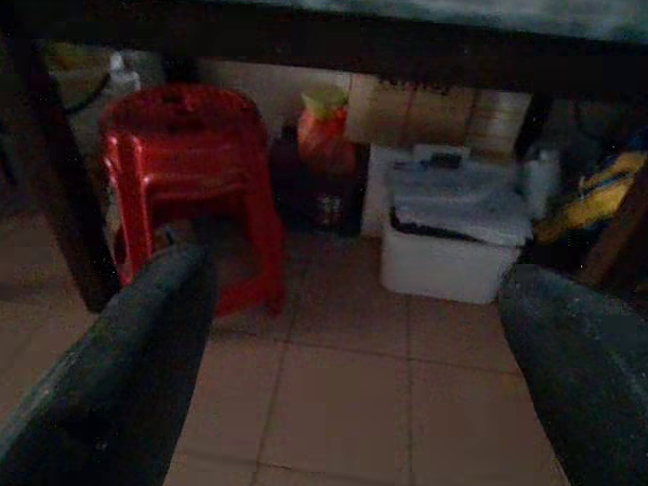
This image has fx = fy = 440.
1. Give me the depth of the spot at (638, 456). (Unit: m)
Estimated at 0.060 metres.
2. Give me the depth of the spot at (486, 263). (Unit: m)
Estimated at 1.041 metres.
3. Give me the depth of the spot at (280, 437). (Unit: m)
Estimated at 0.872 metres.
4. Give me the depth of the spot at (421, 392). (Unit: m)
Estimated at 0.947 metres.
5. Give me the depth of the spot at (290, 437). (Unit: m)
Estimated at 0.872 metres.
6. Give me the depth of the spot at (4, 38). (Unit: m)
Estimated at 0.655 metres.
